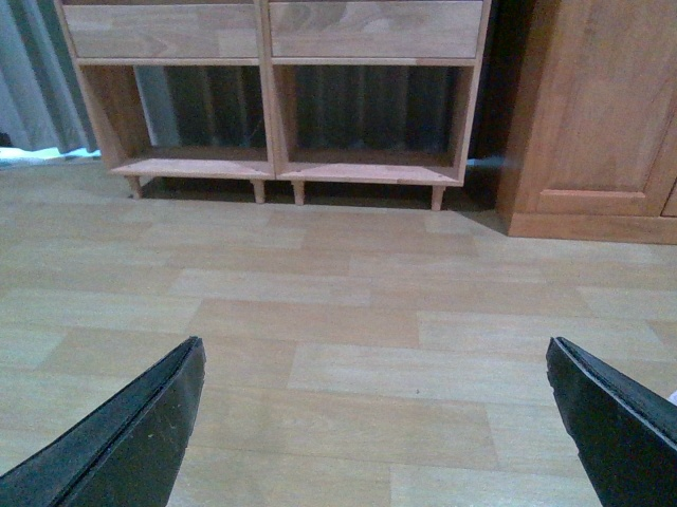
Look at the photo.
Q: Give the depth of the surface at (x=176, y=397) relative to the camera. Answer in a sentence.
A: Along the camera's viewing axis, the surface at (x=176, y=397) is 85 mm out.
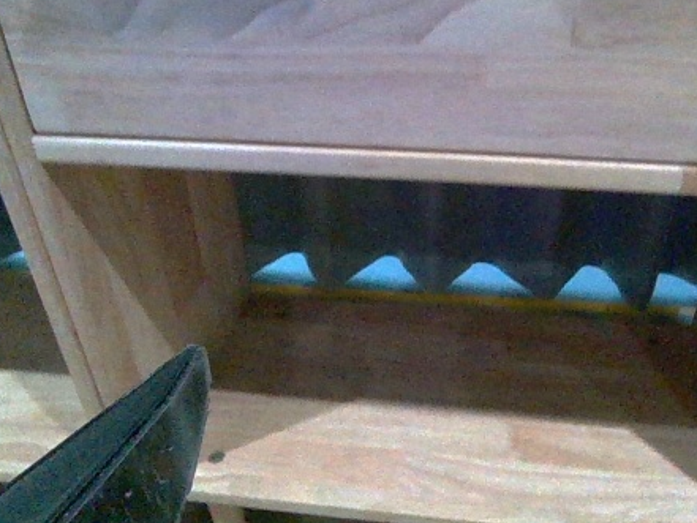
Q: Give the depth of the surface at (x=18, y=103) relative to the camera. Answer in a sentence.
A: Along the camera's viewing axis, the surface at (x=18, y=103) is 398 mm out.
